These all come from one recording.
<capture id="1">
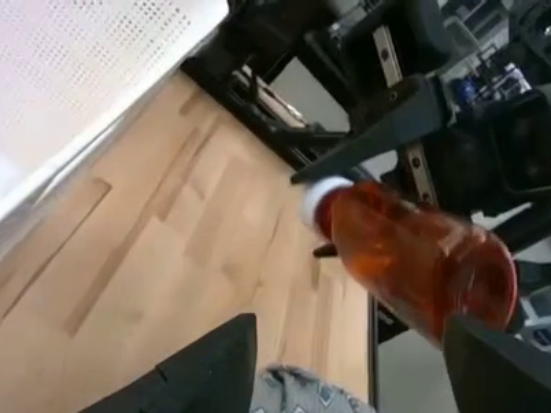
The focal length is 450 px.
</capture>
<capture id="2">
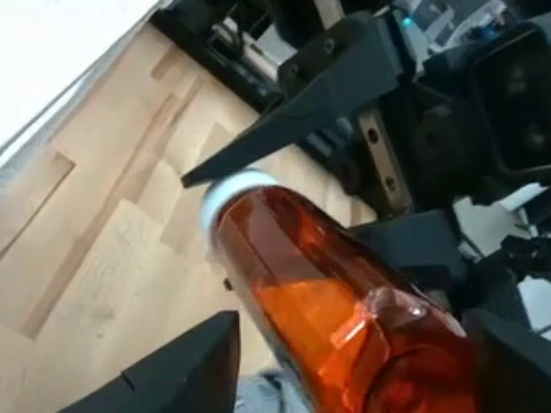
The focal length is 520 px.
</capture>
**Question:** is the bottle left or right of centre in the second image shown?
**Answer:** right

